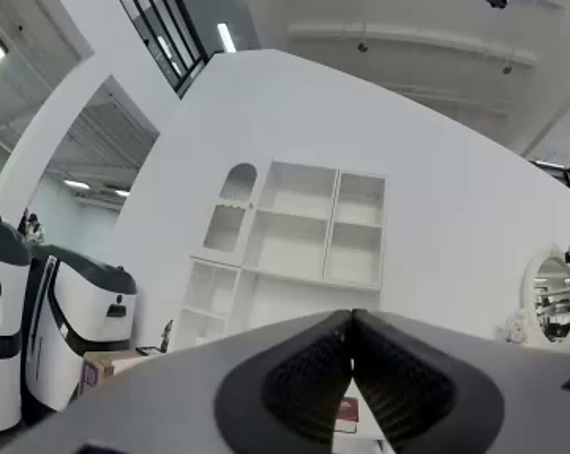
Between the spot at pixel (487,76) and the spot at pixel (296,169), the one lying at greater depth is the spot at pixel (487,76).
Between the spot at pixel (507,81) and the spot at pixel (562,219), the one lying at greater depth is the spot at pixel (507,81).
Depth comparison of the spot at pixel (487,152) and the spot at pixel (307,51): the farther is the spot at pixel (307,51).
The distance between the camera and the spot at pixel (371,24) comes out to 12.1 ft.
From the spot at pixel (507,81) to the spot at pixel (562,219) it is 16.6 ft.
